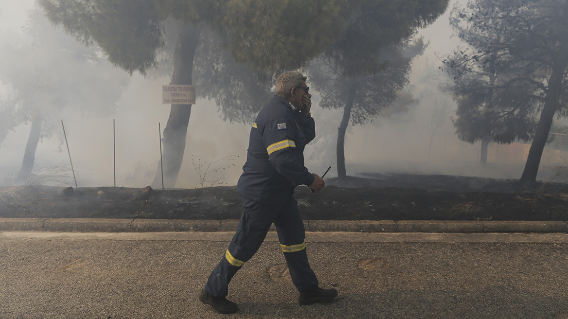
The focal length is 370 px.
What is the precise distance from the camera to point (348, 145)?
33750 millimetres

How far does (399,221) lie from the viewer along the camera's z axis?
15.5 feet

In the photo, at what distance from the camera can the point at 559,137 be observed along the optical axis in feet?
52.8

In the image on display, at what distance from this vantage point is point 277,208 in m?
2.66

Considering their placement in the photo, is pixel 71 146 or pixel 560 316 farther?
pixel 71 146

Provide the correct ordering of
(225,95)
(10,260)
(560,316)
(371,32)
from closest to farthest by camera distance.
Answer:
(560,316) < (10,260) < (371,32) < (225,95)

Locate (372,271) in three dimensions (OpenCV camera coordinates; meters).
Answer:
(0.80, 1.02, 3.38)

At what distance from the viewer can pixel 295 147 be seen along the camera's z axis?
254 cm

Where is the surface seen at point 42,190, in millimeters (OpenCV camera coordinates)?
(-4512, 586, 6938)

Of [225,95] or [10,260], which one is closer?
[10,260]

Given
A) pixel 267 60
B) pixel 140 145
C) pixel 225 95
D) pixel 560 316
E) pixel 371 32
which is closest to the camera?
pixel 560 316

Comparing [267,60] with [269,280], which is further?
[267,60]

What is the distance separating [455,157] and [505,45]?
13.6 metres

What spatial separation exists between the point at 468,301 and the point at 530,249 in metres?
1.69

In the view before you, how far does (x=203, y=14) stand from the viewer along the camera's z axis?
26.3 ft

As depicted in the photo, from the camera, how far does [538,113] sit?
995cm

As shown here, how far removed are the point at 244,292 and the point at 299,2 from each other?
19.1ft

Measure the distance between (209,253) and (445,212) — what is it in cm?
343

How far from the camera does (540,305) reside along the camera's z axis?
2.72 metres

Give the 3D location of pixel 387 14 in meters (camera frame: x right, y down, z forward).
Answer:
(2.46, -3.46, 8.85)

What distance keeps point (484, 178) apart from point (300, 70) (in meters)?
6.60

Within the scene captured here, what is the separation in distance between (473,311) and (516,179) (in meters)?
9.36

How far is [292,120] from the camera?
102 inches
